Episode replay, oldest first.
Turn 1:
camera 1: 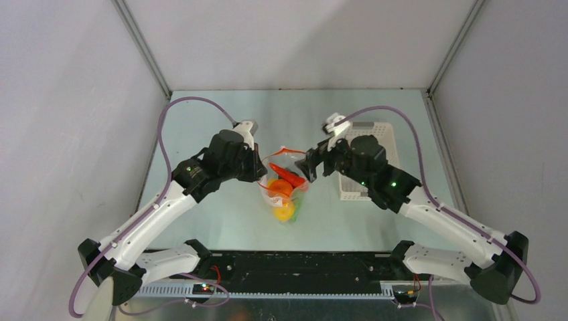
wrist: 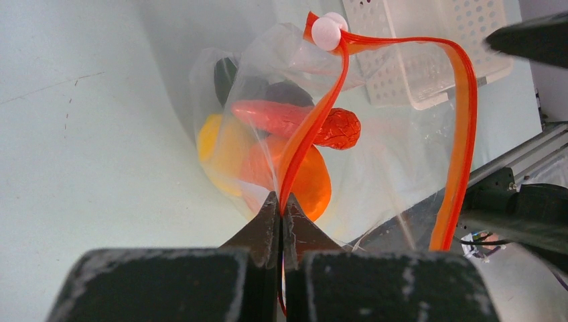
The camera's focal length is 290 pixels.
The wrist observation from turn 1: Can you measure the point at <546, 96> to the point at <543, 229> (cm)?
39.3 cm
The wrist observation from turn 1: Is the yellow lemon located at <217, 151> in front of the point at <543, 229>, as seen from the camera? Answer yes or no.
yes
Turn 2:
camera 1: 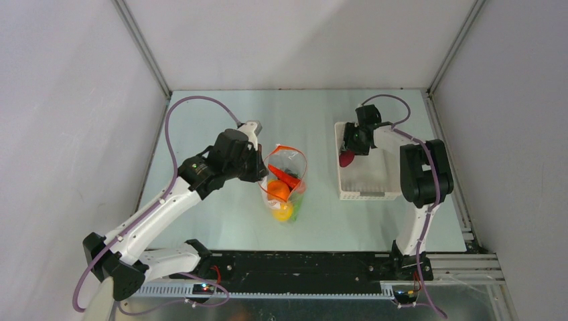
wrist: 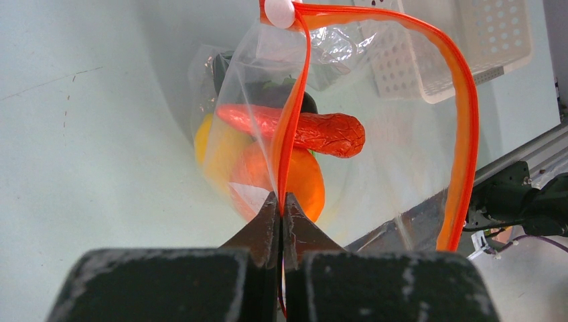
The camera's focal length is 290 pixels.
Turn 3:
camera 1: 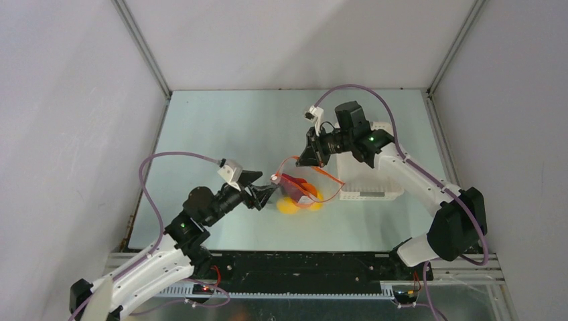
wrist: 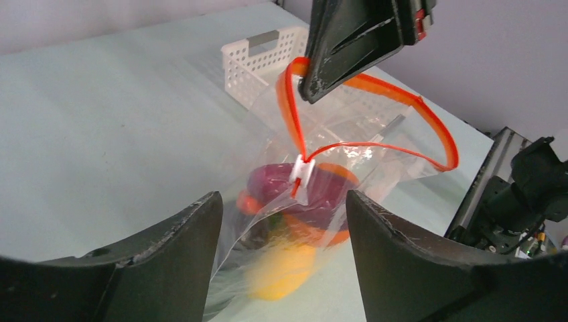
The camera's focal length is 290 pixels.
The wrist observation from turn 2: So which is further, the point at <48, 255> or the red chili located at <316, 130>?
the point at <48, 255>
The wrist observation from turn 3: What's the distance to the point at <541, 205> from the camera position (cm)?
37.9 cm
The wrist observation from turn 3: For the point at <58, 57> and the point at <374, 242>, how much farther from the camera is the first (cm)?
39.6 cm
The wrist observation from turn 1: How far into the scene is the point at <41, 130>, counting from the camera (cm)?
28.2 cm
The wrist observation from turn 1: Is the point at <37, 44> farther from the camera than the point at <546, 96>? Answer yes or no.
no
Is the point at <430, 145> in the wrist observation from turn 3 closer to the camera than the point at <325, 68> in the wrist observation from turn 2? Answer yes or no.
no
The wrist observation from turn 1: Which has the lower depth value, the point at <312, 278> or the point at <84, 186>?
the point at <312, 278>
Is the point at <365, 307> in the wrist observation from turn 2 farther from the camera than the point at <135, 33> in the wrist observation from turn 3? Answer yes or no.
no
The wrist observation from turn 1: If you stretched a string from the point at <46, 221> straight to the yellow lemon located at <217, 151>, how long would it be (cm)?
18.5 cm
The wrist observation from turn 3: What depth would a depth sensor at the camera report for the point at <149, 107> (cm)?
46.8 cm
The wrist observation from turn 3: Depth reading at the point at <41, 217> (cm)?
32.3 cm
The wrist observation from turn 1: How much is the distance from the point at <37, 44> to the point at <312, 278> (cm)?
36.9 cm
